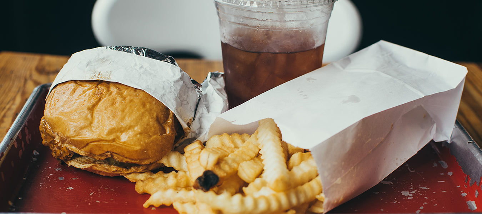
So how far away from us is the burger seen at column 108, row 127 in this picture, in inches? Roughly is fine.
15 in.
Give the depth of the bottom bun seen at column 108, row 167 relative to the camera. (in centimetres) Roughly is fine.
40 cm.
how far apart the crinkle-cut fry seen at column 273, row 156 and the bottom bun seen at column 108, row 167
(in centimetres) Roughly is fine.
13 cm.
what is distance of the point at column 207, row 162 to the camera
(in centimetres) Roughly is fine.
36 cm.
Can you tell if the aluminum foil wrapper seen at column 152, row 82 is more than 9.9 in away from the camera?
Yes.
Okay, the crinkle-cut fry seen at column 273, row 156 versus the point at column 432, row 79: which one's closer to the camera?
The crinkle-cut fry seen at column 273, row 156.
